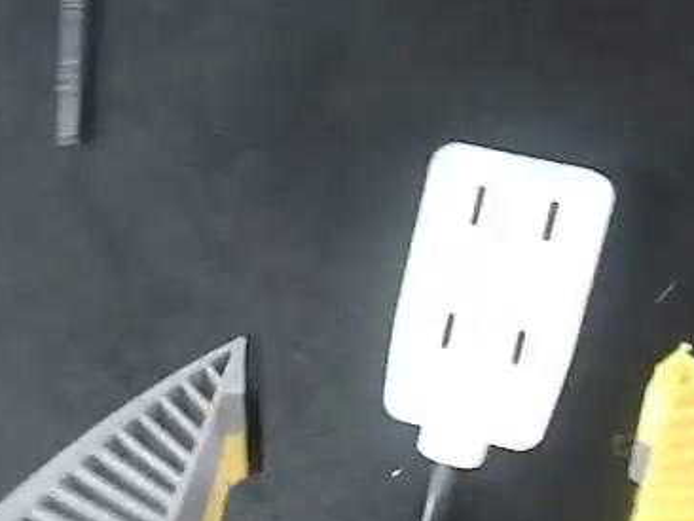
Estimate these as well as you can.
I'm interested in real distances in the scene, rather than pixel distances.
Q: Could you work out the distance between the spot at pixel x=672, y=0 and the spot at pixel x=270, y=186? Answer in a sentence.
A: The actual distance between the spot at pixel x=672, y=0 and the spot at pixel x=270, y=186 is close to 8.1 centimetres.
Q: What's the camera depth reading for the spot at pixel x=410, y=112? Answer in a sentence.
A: The distance from the camera to the spot at pixel x=410, y=112 is 16.4 centimetres.
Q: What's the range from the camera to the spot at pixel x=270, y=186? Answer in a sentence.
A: The spot at pixel x=270, y=186 lies at roughly 16.8 centimetres from the camera.
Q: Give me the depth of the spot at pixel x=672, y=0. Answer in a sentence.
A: The camera sees the spot at pixel x=672, y=0 at a depth of 15.7 centimetres.
